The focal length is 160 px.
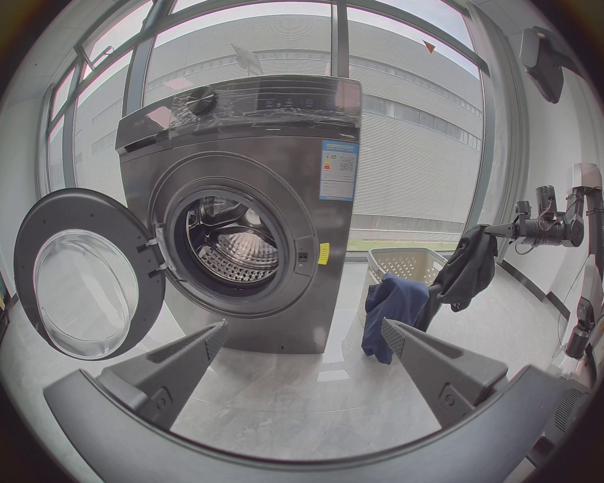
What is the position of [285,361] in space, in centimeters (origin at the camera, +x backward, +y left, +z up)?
(-54.6, 6.2, -46.8)

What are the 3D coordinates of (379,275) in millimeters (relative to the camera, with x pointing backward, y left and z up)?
(-543, -277, -124)

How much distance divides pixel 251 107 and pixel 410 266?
88.8 cm

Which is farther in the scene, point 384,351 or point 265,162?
point 384,351

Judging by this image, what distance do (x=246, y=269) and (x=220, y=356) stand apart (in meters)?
0.39

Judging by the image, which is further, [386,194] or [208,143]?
[386,194]

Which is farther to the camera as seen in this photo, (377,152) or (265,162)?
(377,152)

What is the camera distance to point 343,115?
23.2 centimetres

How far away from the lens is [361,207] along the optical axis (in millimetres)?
1119

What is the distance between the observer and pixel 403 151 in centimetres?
92.7

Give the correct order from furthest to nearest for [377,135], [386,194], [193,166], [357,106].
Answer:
[386,194], [377,135], [193,166], [357,106]

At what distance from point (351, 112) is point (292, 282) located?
384 mm

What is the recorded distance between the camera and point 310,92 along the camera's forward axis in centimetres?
22.0

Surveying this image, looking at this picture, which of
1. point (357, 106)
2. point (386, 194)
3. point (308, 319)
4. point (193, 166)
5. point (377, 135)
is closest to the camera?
point (357, 106)

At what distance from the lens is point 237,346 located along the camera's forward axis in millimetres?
551

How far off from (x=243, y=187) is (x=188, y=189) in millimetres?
130

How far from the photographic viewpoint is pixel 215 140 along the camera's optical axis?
0.26 meters

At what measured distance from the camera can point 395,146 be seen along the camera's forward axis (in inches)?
36.13

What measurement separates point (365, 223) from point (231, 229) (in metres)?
0.94

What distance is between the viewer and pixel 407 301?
0.43 meters

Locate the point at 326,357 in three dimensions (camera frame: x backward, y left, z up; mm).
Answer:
(-562, -98, -465)

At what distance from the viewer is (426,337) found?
60mm

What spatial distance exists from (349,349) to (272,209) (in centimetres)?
63.6
